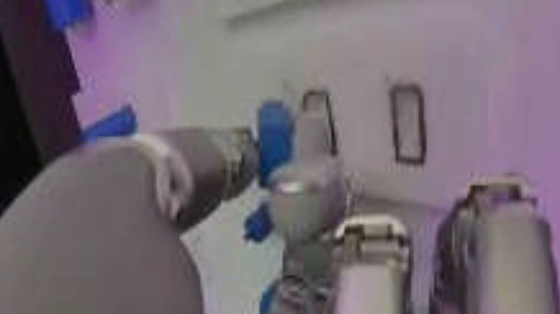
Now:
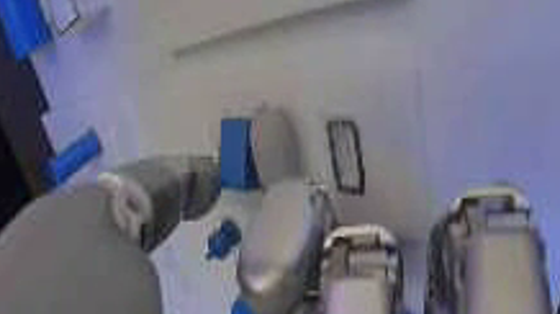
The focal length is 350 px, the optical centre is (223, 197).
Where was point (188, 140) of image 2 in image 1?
[233, 112]
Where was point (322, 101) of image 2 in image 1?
[386, 69]
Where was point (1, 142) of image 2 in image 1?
[23, 127]
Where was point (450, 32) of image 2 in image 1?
[514, 5]
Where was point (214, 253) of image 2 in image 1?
[251, 235]
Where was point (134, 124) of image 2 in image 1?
[176, 99]
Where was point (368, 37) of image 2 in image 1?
[435, 7]
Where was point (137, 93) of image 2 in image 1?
[183, 66]
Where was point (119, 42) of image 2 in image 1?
[169, 12]
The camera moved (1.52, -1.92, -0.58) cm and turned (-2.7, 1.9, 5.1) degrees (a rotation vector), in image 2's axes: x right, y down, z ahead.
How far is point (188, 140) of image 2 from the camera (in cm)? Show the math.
Match in image 1: (233, 112)
Lens distortion: too large to triangulate
Estimated depth ≈ 18.1 cm
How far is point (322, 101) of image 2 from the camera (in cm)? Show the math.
Match in image 1: (386, 69)
Lens distortion: too large to triangulate
Estimated depth ≈ 11.6 cm
